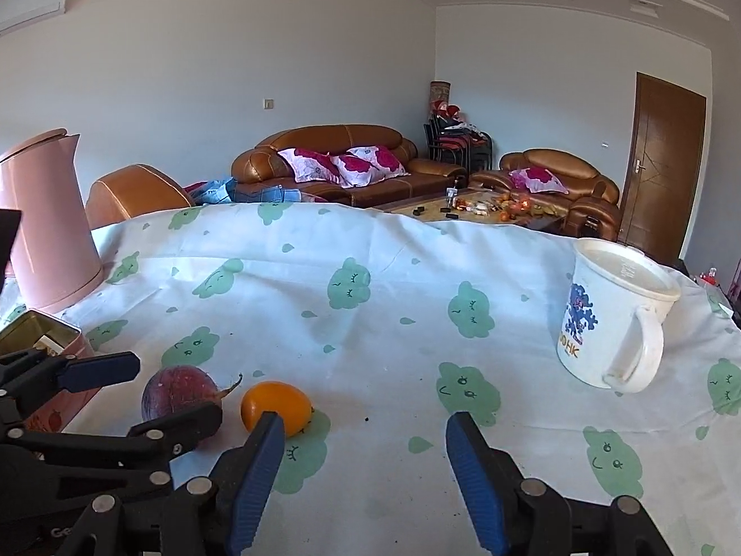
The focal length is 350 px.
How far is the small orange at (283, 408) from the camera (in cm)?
19.9
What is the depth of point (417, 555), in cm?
13.6
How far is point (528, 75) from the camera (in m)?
2.855
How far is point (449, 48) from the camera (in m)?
3.266
